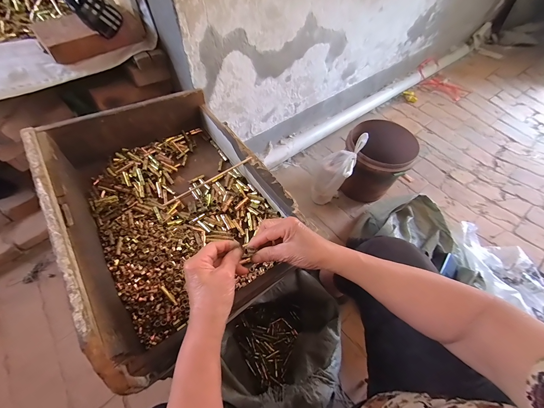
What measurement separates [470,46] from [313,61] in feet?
5.248

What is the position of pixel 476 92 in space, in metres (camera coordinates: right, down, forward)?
(1.309, -0.711, 1.550)

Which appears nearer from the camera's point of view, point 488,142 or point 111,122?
point 111,122

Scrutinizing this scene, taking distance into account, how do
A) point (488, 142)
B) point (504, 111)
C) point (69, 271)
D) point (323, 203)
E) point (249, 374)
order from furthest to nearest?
point (504, 111), point (488, 142), point (323, 203), point (249, 374), point (69, 271)

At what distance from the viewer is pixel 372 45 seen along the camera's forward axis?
1.087 m

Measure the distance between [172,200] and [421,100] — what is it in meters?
1.584

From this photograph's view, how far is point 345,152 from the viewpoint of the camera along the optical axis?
86.8 cm

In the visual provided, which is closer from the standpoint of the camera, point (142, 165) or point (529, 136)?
point (142, 165)

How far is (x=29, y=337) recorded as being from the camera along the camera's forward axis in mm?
735

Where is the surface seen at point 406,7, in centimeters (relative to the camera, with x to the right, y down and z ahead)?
(56.6, -82.9, 102.0)

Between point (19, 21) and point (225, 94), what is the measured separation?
59.2 centimetres

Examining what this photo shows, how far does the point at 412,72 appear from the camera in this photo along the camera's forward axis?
1.509 meters

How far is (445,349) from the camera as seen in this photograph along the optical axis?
341mm

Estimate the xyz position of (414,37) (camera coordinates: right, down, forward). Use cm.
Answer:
(74.7, -87.4, 127.0)

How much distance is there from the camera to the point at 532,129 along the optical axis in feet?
4.832

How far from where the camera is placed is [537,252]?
0.926 metres

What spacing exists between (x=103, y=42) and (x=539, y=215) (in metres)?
1.703

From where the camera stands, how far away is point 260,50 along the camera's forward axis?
2.429 feet

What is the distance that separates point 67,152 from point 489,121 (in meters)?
1.997

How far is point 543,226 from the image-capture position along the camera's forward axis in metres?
1.001

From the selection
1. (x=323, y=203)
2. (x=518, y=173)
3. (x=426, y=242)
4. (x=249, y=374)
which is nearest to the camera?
(x=249, y=374)

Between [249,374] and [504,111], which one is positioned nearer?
[249,374]

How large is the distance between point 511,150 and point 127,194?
1835 mm
